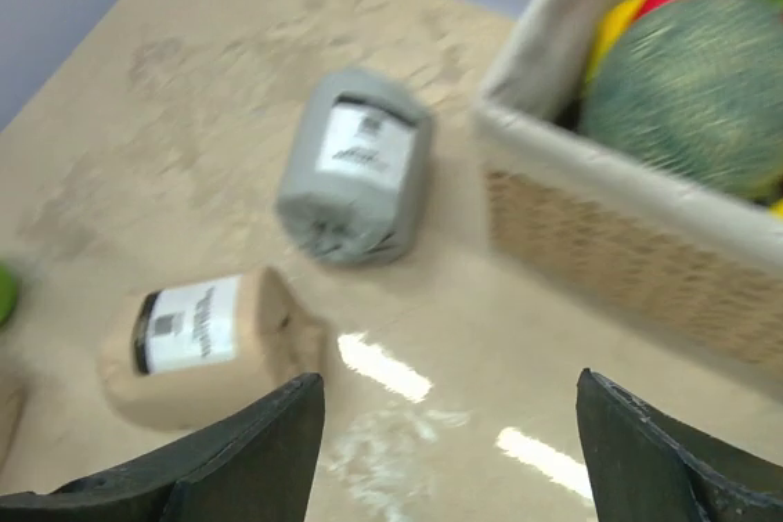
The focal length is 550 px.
Q: Figure out the distance from the fingertips to the tan paper towel roll seen at (x=191, y=352).
(a) 48 centimetres (b) 7 centimetres (c) 14 centimetres (d) 26 centimetres
A: (d) 26 centimetres
Q: How far does the hand need to go straight ahead to be even with the green fruit seen at (x=708, y=92)?
(a) 16 centimetres (b) 34 centimetres
A: (a) 16 centimetres
Q: Does the green fruit seen at (x=708, y=92) appear on the right-hand side relative to the gripper?
(a) No (b) Yes
A: (b) Yes
